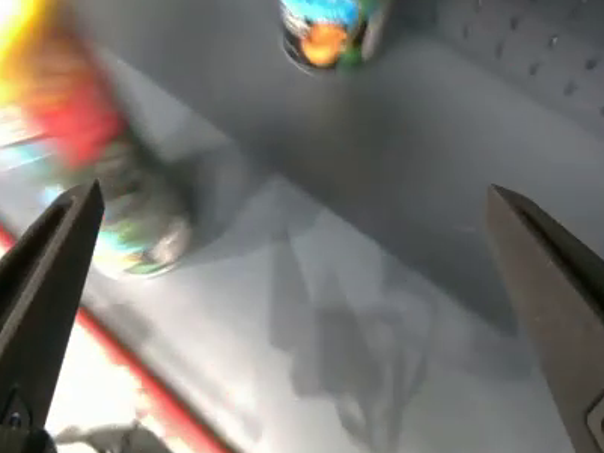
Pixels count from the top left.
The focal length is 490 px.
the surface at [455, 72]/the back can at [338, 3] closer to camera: back can at [338, 3]
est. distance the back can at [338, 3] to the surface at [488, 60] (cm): 12.9
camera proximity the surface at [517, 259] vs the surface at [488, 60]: surface at [517, 259]
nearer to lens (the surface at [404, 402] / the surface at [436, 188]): surface at [404, 402]
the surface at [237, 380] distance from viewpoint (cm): 29.3
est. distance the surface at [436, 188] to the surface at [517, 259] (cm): 23.5
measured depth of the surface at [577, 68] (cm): 32.2
